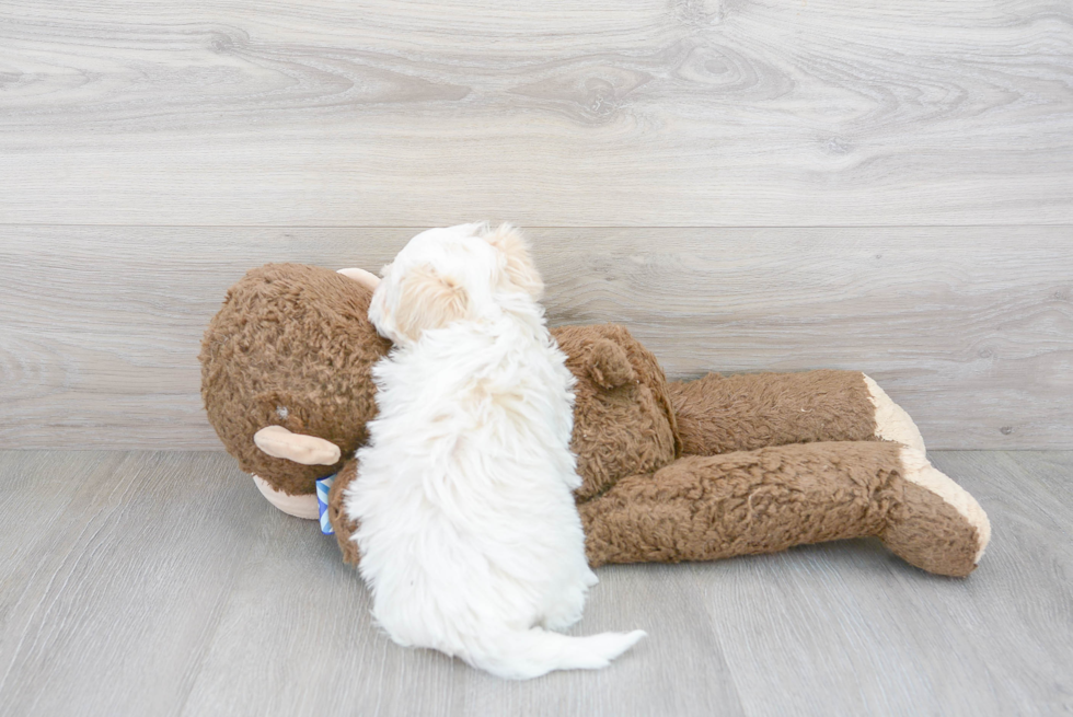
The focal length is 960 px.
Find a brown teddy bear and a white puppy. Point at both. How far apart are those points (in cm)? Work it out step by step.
Brown teddy bear: at (622, 439), depth ≈ 62.8 cm
White puppy: at (473, 464), depth ≈ 55.4 cm
Difference across the image ≈ 9.2 cm
Depth difference = 62.8 - 55.4 = 7.4 cm
Distance = sqrt(difference across the image^2 + depth difference^2) = sqrt(9.2^2 + 7.4^2) = 11.8 cm
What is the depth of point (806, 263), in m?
0.71
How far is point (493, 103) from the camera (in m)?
0.67
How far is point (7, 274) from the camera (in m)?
0.72
